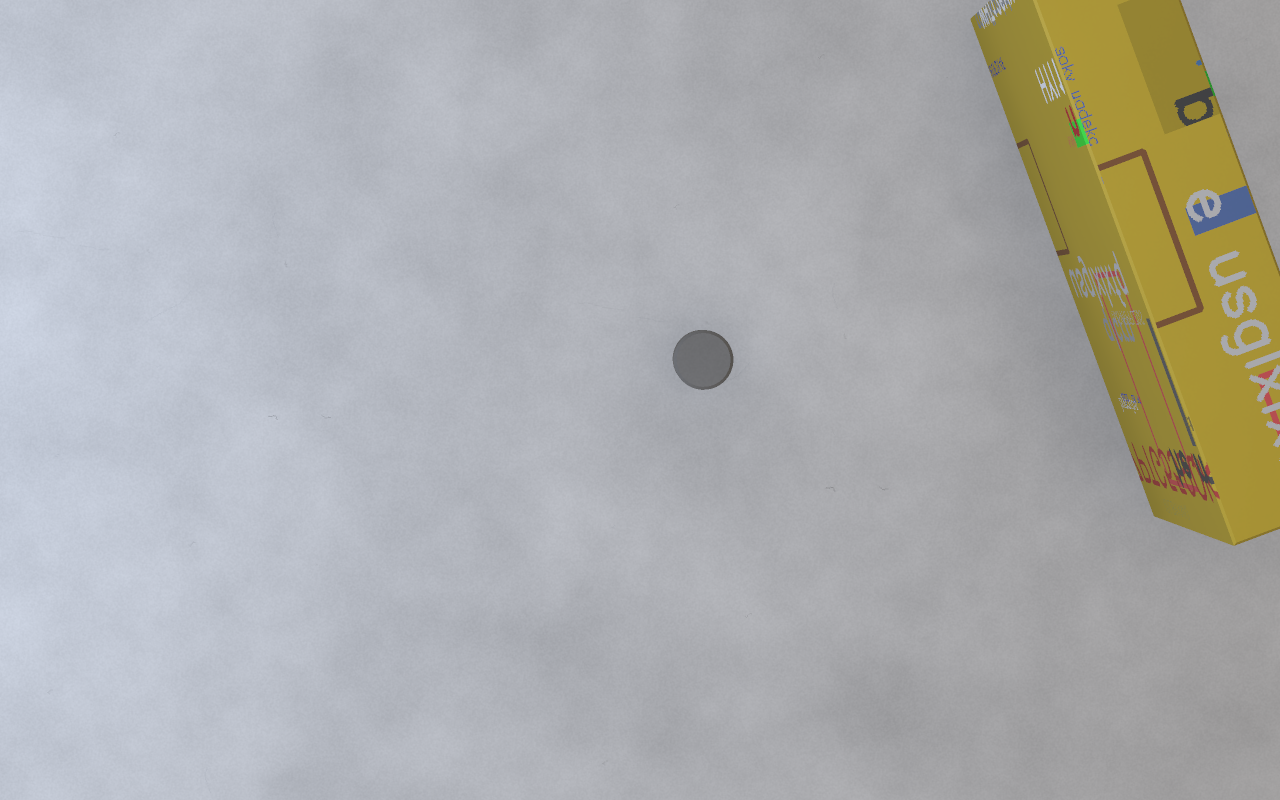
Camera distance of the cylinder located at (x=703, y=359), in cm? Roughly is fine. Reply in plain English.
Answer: Looking through the camera, the cylinder located at (x=703, y=359) is about 68 cm away.
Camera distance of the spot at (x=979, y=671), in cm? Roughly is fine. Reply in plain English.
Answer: Looking through the camera, the spot at (x=979, y=671) is about 71 cm away.
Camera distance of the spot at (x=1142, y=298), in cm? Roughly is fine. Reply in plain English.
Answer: Looking through the camera, the spot at (x=1142, y=298) is about 61 cm away.
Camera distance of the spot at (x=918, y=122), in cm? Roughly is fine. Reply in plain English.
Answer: Looking through the camera, the spot at (x=918, y=122) is about 71 cm away.
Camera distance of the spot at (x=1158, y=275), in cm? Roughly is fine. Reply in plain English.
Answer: Looking through the camera, the spot at (x=1158, y=275) is about 61 cm away.
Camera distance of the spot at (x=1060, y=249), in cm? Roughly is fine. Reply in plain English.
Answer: Looking through the camera, the spot at (x=1060, y=249) is about 70 cm away.
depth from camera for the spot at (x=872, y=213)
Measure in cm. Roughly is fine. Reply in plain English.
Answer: The picture puts the spot at (x=872, y=213) at a depth of 71 cm.
